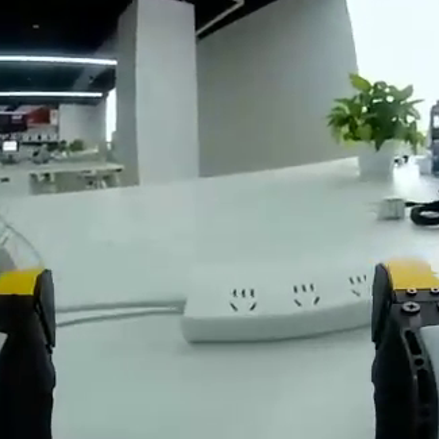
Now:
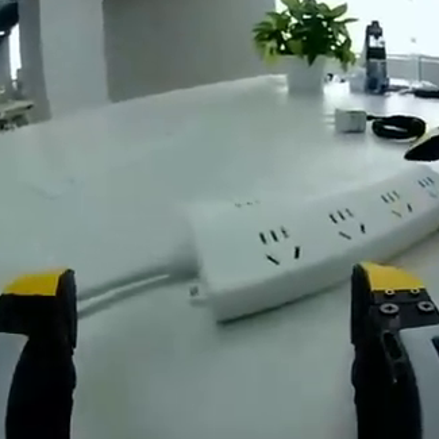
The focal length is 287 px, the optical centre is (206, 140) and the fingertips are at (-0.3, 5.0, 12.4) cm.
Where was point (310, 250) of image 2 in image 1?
[267, 308]
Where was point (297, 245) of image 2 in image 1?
[256, 302]
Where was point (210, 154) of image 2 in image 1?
[251, 232]
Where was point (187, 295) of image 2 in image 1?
[176, 322]
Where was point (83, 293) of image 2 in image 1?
[89, 306]
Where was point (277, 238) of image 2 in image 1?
[246, 295]
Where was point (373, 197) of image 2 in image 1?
[344, 276]
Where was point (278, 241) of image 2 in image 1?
[246, 297]
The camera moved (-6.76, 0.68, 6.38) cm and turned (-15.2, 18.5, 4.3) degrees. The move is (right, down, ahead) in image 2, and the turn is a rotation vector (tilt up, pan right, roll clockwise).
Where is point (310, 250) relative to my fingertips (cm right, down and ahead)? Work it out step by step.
Same point in image 1: (267, 308)
Lens distortion: large, but it mostly cancels out here
Without the rotation = (267, 308) rotated by (15.2, -18.5, -4.3) degrees = (180, 214)
Parallax in x = 180 - 310 = -130 px
Pixels from centre = 180 - 206 = -26 px
Depth = (focal length × move right - pixels from centre × move ahead) / parallax = (287 × (-6.76) - (-26) × 6.38) / (-130) = (-1940.12 - (-165.88)) / (-130) = -1774.24 / (-130) = 13.6 cm
Right of the camera ≈ 5.4 cm
Down from the camera ≈ 5.8 cm
Offset = (right, down, depth) - fingertips = (5.4, 5.8, 13.6) - (-0.3, 5.0, 12.4) = (5.7, 0.8, 1.2) cm
Would the fingertips close on that exact spot? no
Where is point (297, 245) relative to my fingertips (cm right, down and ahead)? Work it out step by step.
Same point in image 1: (256, 302)
Lens distortion: large, but it mostly cancels out here
Without the rotation = (256, 302) rotated by (15.2, -18.5, -4.3) degrees = (170, 211)
Parallax in x = 170 - 297 = -127 px
Pixels from centre = 170 - 206 = -36 px
Depth = (focal length × move right - pixels from centre × move ahead) / parallax = (287 × (-6.76) - (-36) × 6.38) / (-127) = (-1940.12 - (-229.68)) / (-127) = -1710.44 / (-127) = 13.5 cm
Right of the camera ≈ 4.7 cm
Down from the camera ≈ 5.4 cm
Offset = (right, down, depth) - fingertips = (4.7, 5.4, 13.5) - (-0.3, 5.0, 12.4) = (5.0, 0.4, 1.1) cm
Would the fingertips close on that exact spot? maybe
